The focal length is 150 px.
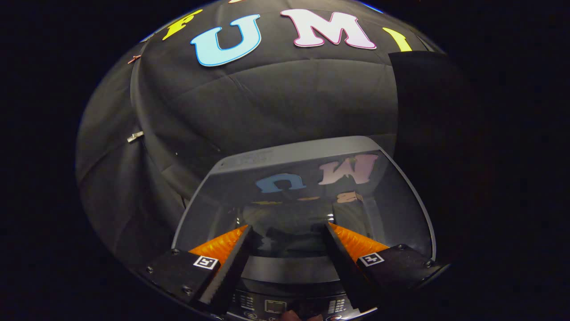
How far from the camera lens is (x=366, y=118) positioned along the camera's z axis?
0.49 meters

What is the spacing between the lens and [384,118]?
1.569 feet

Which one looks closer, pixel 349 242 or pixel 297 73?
pixel 349 242

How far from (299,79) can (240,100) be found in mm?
229

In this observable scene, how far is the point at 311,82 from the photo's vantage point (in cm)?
42.8

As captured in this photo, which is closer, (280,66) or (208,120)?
(280,66)

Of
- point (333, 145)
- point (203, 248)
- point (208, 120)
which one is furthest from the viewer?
point (208, 120)

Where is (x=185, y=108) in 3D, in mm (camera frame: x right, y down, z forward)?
(-446, -288, 464)

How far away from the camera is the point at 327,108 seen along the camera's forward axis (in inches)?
18.81

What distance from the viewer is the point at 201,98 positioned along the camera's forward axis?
1.470 ft

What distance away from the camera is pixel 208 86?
0.42 m

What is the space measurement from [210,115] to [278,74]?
0.32 m

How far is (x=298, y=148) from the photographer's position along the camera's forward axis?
294mm

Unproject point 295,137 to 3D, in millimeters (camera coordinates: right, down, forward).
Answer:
(22, -128, 546)

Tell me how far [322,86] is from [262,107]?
235mm

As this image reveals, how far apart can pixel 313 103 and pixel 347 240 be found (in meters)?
0.49

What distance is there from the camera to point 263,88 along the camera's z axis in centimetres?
44.1
